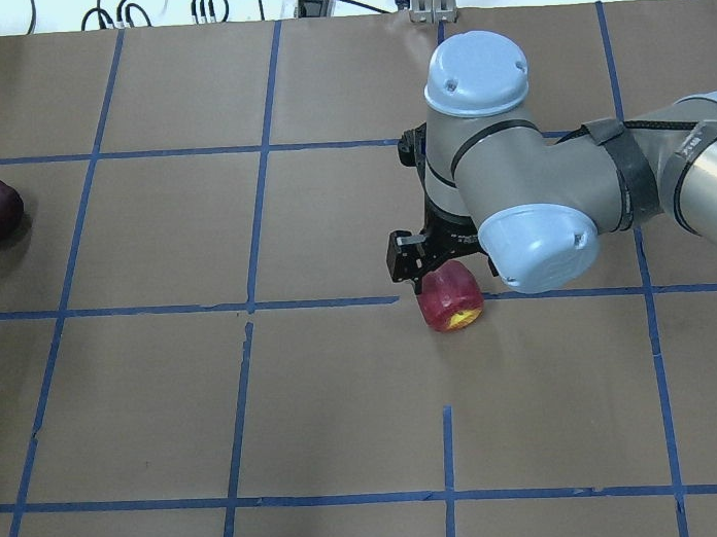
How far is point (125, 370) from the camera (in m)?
0.867
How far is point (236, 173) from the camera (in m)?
0.983
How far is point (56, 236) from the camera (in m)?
0.951
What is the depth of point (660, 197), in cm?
50.5
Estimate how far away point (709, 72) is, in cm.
100.0
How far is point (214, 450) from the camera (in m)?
0.824
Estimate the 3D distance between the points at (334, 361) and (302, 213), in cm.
21.3
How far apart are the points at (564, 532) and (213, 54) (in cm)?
83.4
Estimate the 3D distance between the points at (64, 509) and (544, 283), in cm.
61.3
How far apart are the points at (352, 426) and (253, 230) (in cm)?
29.9
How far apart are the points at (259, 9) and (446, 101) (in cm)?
80.6
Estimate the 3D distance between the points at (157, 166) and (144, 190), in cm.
4.0
